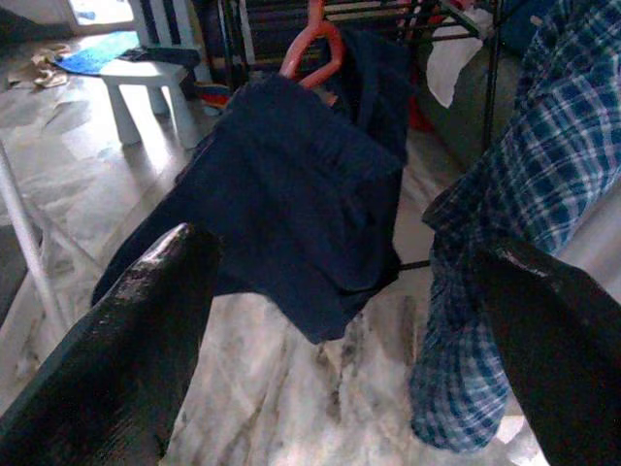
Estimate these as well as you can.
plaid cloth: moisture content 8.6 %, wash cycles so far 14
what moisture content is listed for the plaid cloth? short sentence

The plaid cloth's moisture content is listed as 8.6 %.

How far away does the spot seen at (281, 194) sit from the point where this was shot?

~25.4 cm

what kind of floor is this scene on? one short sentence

It's a shiny, marble-look floor with grey and brown veining.

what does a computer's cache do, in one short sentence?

It keeps recently or often used data close by so it can be accessed faster.

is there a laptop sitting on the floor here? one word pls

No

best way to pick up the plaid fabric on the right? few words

Pinch a fold gently, lift slowly

